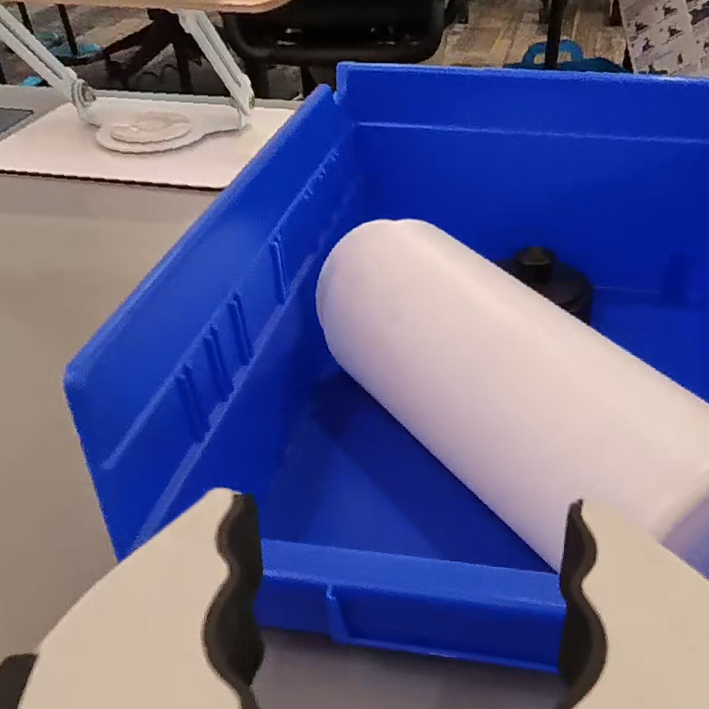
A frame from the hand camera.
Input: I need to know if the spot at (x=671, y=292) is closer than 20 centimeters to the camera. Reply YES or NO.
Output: NO
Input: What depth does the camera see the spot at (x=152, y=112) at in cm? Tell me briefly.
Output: The spot at (x=152, y=112) sits 69.6 centimeters from the camera.
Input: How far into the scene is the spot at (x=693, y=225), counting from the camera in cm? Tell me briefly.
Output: Along the camera's viewing axis, the spot at (x=693, y=225) is 40.3 centimeters out.
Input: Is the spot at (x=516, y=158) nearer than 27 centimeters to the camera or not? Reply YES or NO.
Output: NO
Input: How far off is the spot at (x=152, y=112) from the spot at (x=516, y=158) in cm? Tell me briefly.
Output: distance from the spot at (x=516, y=158) to the spot at (x=152, y=112) is roughly 38.1 centimeters
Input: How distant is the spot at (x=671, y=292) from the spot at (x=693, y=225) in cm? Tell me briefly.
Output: The spot at (x=693, y=225) and the spot at (x=671, y=292) sit about 3.5 centimeters from each other.
